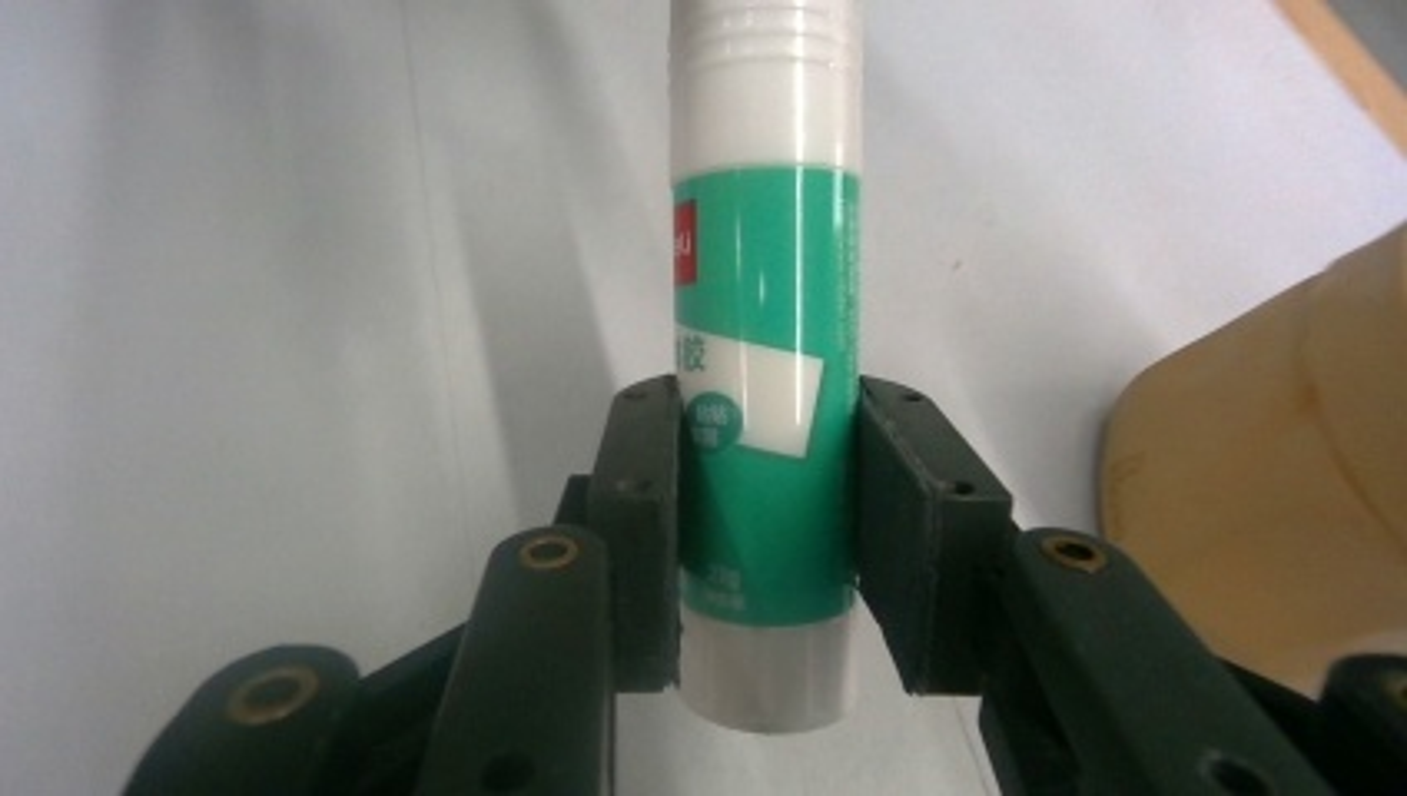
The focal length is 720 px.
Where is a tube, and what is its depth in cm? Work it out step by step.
Pixel: (764, 54)
Edge pixels: (678, 366), (854, 366)
Size in pixels = 854 - 678 = 176 px
Real size ~ 2.2 cm
Distance from the camera = focal length * real size / size in pixels = 720 * 2.2 / 176 = 9.0 cm
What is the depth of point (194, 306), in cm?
15.3
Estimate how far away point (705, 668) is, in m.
0.09
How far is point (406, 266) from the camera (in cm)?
16.9
